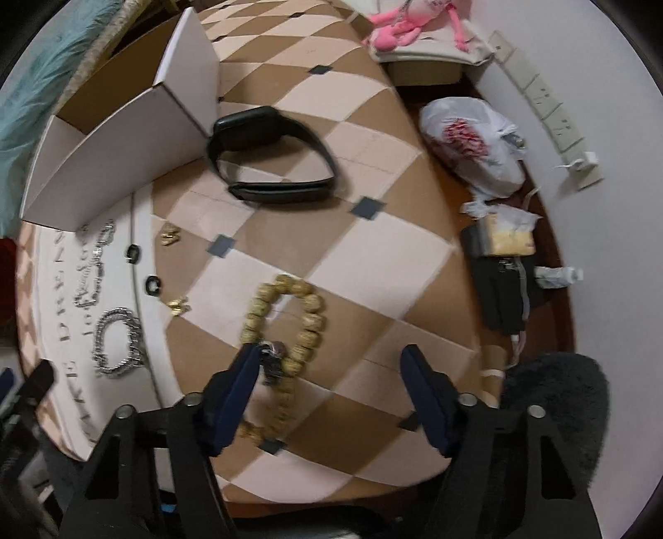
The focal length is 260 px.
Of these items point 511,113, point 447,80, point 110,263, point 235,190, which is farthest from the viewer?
point 447,80

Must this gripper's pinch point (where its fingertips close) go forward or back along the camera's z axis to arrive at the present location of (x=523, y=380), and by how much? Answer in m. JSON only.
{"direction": "forward", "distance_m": 0.055}

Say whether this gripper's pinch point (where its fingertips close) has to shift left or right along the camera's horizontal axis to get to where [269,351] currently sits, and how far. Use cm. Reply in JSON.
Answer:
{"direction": "left", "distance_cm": 3.2}

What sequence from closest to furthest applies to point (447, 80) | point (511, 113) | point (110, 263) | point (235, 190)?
point (235, 190) < point (110, 263) < point (511, 113) < point (447, 80)

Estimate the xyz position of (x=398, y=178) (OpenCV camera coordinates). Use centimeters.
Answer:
(3.8, -5.7, 13.0)

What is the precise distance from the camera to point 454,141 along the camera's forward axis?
0.425 metres

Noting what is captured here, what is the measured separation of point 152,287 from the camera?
0.136m

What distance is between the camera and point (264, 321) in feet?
0.428

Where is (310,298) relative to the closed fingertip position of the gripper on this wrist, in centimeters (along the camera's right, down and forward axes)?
(-1.1, -2.8, -0.1)

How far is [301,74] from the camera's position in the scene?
0.140 m

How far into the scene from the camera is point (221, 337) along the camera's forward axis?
0.131m

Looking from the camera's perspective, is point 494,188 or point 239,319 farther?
point 494,188

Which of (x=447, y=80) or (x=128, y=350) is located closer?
(x=128, y=350)

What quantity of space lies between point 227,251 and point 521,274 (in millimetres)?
648

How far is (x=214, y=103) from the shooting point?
0.136 meters

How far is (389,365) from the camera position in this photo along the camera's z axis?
0.125 metres

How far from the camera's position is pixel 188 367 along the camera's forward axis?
0.432 feet

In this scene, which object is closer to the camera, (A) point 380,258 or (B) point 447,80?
(A) point 380,258

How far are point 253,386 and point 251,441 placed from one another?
61 millimetres

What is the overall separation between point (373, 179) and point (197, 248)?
0.109m

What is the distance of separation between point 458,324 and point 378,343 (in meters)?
0.045

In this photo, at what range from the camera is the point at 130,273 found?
0.456 feet

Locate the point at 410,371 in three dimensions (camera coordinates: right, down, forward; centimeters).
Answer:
(3.4, 3.7, 9.8)

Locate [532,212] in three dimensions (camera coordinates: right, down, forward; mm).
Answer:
(543, -186, 506)

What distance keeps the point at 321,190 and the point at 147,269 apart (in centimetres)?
12.3

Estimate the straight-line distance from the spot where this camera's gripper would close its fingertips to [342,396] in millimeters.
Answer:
24
